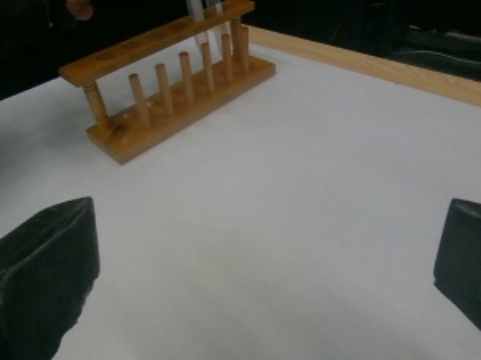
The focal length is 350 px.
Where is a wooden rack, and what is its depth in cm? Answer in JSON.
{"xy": [126, 133], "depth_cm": 36.2}
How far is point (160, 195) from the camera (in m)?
0.313
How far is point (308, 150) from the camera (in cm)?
34.0
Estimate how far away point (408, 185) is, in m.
0.294
